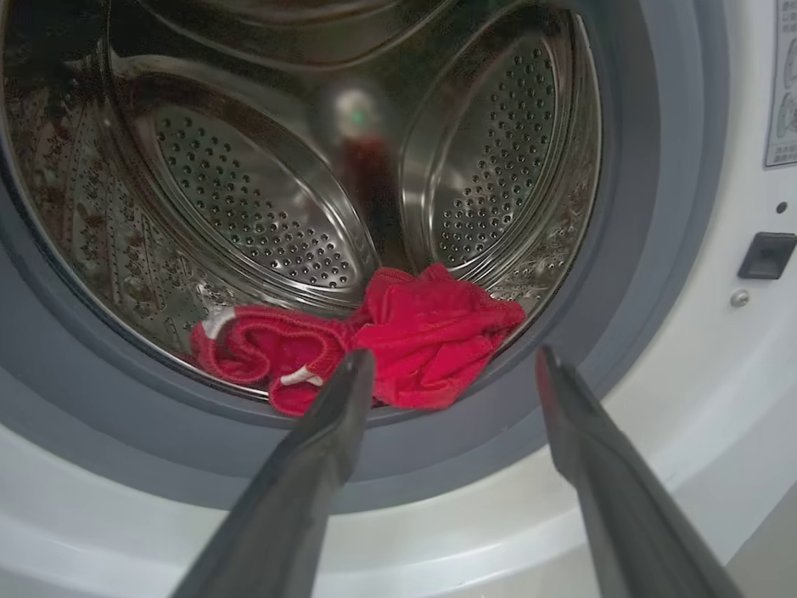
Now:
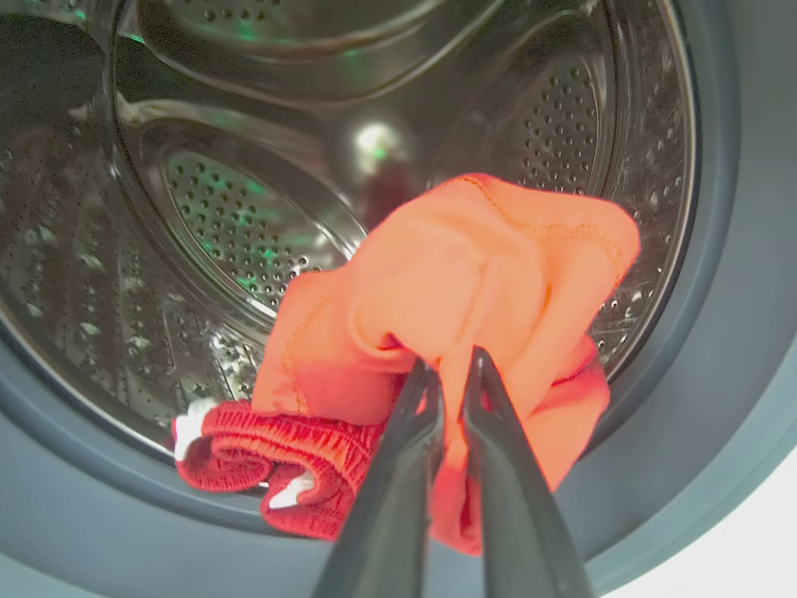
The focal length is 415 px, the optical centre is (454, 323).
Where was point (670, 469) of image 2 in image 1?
[605, 359]
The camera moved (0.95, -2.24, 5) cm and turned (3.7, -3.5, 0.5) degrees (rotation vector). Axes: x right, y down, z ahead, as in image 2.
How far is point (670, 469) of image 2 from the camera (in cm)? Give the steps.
In image 1: (605, 359)
Lens distortion: small
With the camera's turn undone = (605, 359) rotated by (-3.7, 3.5, -0.5) degrees = (636, 386)
Parallax in y = 386 - 469 = -83 px
Pixels from centre = 386 - 323 = 63 px
Depth = (focal length × move down - pixels from centre × move ahead) / parallax = (415 × (-2.24) - 63 × 5) / (-83) = (-929.6 - 315) / (-83) = -1244.6 / (-83) = 15.0 cm
